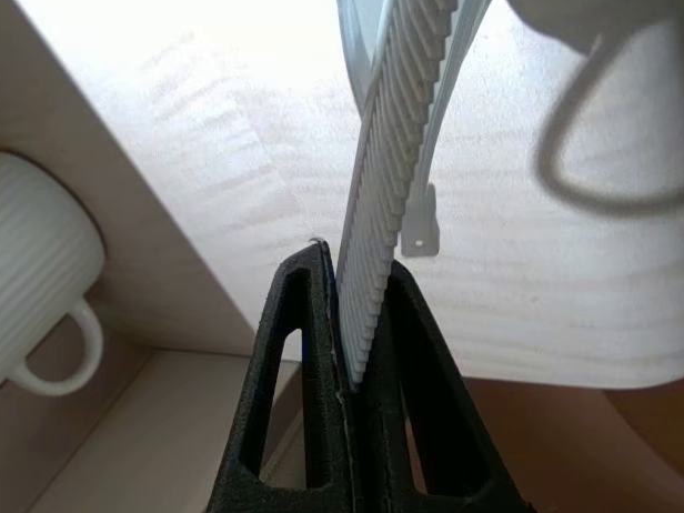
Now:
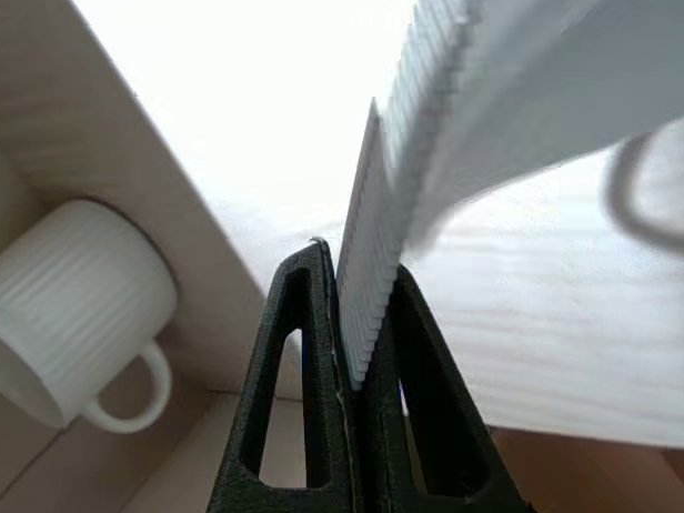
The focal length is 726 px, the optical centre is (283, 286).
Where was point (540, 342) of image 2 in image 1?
[475, 287]
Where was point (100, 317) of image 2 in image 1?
[23, 276]
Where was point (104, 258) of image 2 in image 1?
[25, 213]
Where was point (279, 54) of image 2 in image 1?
out of view
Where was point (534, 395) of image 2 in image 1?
[471, 342]
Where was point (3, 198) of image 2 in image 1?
out of view
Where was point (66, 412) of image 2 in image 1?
out of view
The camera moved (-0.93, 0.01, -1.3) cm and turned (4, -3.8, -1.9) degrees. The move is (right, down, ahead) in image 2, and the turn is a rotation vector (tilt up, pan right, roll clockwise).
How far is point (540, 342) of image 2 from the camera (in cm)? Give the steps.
In image 1: (475, 287)
Lens distortion: small
With the camera's turn undone = (475, 287) rotated by (-4, 3.8, 1.9) degrees = (527, 346)
Parallax in x = 527 − 540 = -13 px
Pixels from centre = 527 − 283 = 244 px
Depth = (focal length × move right − pixels from centre × move ahead) / parallax = (726 × (-0.93) − 244 × (-1.3)) / (-13) = (-675.18 − (-317.2)) / (-13) = -357.98 / (-13) = 27.5 cm
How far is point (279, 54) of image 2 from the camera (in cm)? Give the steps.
In image 1: out of view, so can't triangulate
Depth by eye ≈ 25.7 cm
